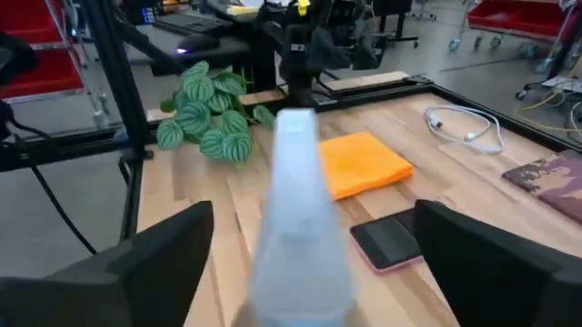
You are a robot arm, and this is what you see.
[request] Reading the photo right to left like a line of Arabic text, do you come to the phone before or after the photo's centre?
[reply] before
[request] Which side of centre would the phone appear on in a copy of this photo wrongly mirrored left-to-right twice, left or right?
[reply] right
